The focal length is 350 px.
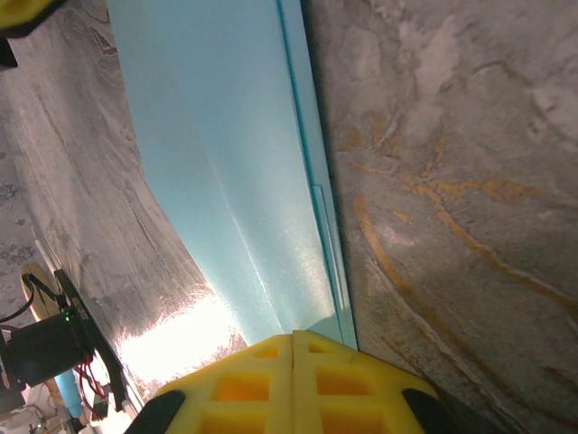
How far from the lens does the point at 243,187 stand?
0.091m

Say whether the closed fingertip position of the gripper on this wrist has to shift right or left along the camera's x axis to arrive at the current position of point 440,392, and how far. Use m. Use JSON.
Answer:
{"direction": "right", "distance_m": 0.027}

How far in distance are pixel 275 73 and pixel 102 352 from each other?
363 millimetres

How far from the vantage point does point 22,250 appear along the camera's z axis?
24.03 inches

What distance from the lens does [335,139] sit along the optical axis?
0.068m

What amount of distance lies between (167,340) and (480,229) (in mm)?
176

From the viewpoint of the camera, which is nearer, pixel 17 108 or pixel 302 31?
pixel 302 31

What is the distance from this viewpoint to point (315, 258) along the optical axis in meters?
0.078

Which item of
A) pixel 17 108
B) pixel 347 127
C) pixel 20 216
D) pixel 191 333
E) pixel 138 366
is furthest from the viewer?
pixel 20 216

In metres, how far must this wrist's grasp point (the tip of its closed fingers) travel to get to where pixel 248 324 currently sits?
0.023

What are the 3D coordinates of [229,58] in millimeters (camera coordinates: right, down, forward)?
(-14, -37, 81)

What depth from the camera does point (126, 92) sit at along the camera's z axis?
135 millimetres

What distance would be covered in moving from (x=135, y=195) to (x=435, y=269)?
143mm

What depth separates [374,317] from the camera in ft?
0.239

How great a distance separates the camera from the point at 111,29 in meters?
0.133

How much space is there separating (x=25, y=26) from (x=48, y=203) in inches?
12.10

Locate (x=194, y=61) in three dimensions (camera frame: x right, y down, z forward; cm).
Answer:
(-2.5, -4.1, 9.3)

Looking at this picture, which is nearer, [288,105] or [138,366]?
[288,105]

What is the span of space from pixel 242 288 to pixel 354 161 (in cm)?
5.9

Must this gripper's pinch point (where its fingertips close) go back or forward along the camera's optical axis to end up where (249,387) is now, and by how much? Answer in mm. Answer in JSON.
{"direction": "back", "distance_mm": 21}

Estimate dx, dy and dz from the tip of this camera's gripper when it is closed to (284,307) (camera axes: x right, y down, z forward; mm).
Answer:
(-3, -11, 0)

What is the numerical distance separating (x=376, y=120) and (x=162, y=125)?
83mm

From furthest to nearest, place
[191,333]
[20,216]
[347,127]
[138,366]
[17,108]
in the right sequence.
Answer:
[20,216], [17,108], [138,366], [191,333], [347,127]

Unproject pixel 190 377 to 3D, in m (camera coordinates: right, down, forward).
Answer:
(-0.020, 0.032, 0.069)

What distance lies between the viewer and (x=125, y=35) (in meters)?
0.123

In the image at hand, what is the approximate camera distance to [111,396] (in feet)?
1.182

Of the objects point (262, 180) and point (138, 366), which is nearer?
point (262, 180)
